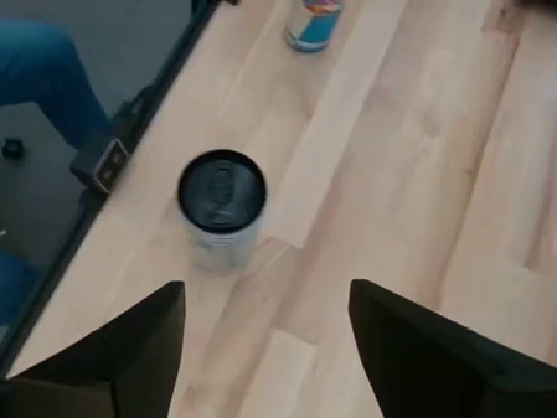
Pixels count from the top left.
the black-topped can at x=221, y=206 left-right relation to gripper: left
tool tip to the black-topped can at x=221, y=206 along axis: 0.13 m
